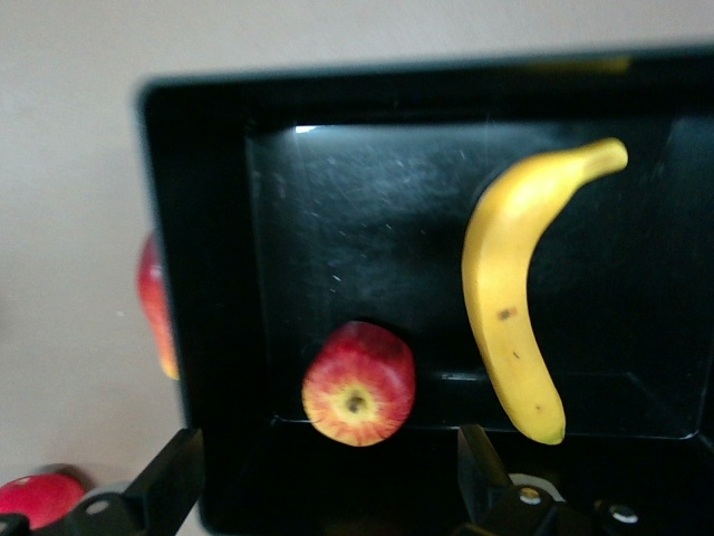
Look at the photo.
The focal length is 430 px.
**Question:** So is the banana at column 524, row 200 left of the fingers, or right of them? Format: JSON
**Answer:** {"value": "right"}

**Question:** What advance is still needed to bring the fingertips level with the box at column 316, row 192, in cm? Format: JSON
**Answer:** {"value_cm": 12.9}

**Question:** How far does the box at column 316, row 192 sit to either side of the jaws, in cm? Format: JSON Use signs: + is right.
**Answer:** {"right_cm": -1.9}

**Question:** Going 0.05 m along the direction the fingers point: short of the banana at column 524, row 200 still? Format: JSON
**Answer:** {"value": true}

